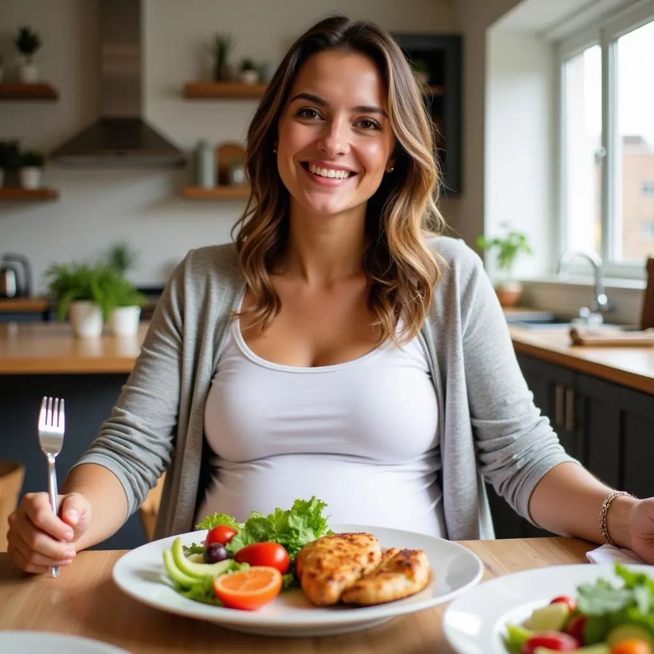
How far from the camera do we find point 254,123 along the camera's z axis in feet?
5.30

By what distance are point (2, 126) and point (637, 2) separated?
375cm

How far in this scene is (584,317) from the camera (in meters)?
3.19

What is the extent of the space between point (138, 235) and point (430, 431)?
4.33m

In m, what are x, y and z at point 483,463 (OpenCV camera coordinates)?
(0.26, 0.23, 1.47)

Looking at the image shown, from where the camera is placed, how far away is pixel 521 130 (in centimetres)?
455

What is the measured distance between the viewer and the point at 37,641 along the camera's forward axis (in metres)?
0.75

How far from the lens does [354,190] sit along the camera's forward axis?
150cm

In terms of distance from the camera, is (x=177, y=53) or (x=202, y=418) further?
(x=177, y=53)

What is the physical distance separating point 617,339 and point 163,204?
11.9 ft

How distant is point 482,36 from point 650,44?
1.25 meters

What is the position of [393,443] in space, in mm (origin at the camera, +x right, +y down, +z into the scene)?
(105, 186, 1398)

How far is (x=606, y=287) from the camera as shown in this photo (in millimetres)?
3408

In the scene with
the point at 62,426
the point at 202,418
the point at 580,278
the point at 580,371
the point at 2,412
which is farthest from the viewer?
the point at 580,278

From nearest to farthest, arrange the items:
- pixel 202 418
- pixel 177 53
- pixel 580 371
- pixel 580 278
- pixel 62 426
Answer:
pixel 62 426 → pixel 202 418 → pixel 580 371 → pixel 580 278 → pixel 177 53

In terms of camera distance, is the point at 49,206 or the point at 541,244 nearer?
the point at 541,244

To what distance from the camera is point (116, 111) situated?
5320mm

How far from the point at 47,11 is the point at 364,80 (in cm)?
453

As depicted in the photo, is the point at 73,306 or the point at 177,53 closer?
the point at 73,306

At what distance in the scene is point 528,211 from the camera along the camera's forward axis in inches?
180

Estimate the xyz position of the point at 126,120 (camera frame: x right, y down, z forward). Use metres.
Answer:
(-1.22, -1.25, 5.30)

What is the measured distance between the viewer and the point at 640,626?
2.19 feet

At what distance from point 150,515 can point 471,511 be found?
1105mm
